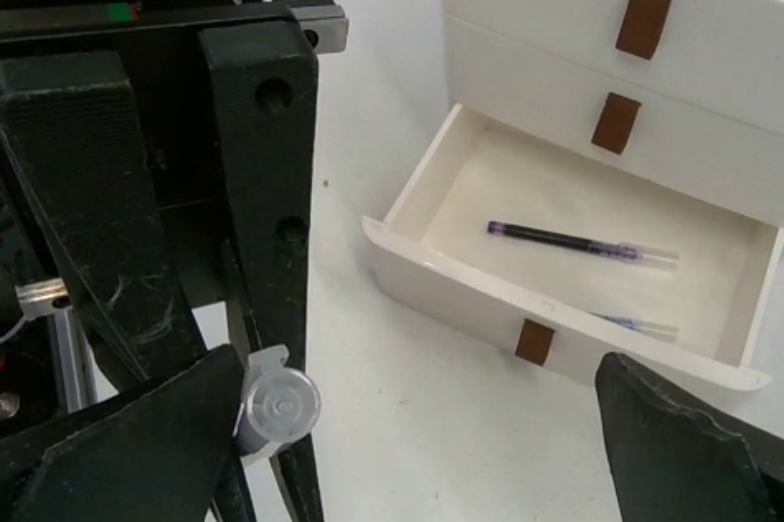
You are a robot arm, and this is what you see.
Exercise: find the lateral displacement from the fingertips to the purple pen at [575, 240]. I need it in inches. 4.1 in right
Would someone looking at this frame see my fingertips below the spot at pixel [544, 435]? No
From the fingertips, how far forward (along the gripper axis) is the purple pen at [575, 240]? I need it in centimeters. About 25.7 cm
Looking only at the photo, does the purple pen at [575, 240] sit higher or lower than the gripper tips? Higher
